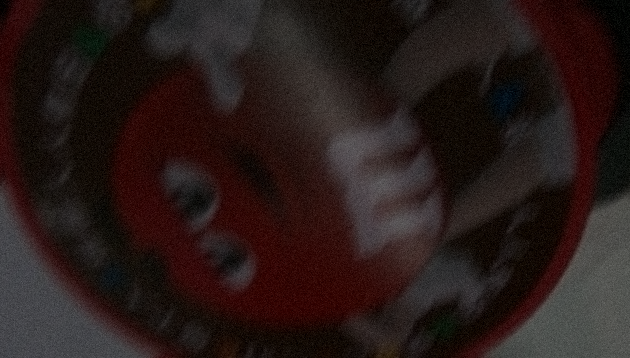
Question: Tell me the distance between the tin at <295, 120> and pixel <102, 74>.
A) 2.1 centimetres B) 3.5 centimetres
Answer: A)

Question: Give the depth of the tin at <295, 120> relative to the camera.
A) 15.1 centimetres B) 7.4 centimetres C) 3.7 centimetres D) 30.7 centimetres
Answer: B)

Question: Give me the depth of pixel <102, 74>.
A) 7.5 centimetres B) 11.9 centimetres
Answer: A)

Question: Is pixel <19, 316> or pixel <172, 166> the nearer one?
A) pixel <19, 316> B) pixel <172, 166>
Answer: B)

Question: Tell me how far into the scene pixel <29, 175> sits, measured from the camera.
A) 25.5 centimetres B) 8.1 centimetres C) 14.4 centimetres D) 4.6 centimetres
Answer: B)

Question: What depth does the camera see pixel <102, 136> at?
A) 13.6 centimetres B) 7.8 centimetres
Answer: B)

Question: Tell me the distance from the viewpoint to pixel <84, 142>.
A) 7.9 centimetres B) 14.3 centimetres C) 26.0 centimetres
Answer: A)

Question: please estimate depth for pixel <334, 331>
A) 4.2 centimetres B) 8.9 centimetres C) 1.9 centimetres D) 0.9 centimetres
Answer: B)

